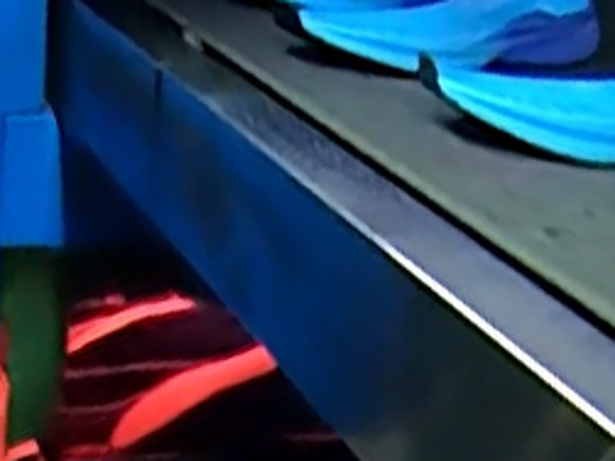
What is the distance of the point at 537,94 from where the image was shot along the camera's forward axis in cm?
74.7

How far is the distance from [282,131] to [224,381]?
612 millimetres

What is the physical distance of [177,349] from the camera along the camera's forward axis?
51.47 inches

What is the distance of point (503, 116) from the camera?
0.73 metres

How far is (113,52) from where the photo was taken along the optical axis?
83.3 cm

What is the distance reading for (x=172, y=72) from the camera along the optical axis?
31.04 inches

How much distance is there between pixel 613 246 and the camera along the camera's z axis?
23.40 inches

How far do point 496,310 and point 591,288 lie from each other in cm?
6.7

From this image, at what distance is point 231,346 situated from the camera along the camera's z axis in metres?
1.31

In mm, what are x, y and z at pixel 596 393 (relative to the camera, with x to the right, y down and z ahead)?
(93, 52, 443)

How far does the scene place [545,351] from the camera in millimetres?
466

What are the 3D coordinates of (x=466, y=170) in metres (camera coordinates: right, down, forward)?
(0.082, -0.031, 0.715)

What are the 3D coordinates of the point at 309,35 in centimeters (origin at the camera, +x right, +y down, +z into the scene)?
(0.2, -12.0, 86.0)

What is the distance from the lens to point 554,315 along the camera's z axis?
1.614 feet
